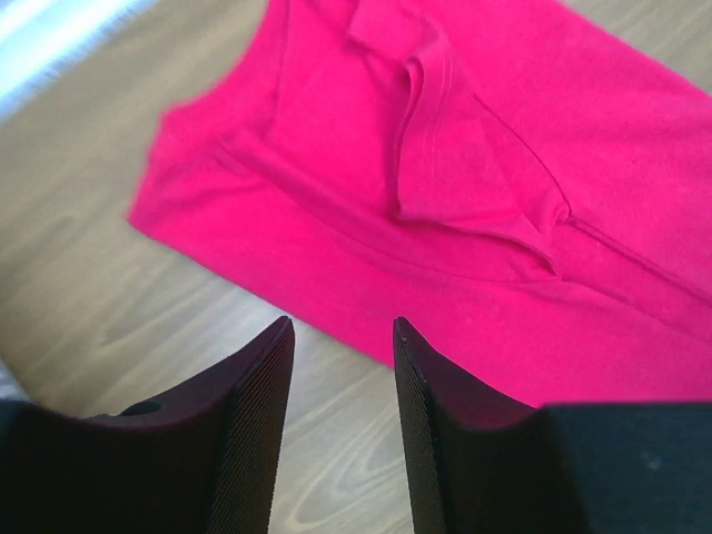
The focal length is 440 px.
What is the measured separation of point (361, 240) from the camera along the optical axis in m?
0.270

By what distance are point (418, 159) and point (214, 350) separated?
6.85 inches

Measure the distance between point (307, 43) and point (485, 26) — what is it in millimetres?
110

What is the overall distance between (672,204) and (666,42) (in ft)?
0.332

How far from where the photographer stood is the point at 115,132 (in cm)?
26.3

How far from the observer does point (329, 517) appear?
280 mm

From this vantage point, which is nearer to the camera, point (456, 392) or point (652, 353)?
point (456, 392)

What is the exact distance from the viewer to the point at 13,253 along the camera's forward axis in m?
0.265

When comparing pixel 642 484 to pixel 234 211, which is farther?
pixel 234 211

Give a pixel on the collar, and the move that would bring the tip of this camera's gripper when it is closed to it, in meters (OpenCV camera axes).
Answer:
[445,146], offset (0.059, -0.095, 0.119)

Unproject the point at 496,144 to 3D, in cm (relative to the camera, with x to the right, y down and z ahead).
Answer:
(8.6, -8.1, 27.1)

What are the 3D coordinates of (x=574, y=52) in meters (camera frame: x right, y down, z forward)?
(0.134, -0.137, 0.269)

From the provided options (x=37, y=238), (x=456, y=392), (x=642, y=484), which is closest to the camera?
(x=642, y=484)

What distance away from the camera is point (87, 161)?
263mm

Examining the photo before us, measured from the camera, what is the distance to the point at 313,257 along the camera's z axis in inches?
10.62

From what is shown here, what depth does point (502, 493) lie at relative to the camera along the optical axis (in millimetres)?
45

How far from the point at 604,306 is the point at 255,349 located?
0.247 meters

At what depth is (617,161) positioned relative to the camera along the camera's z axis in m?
0.272
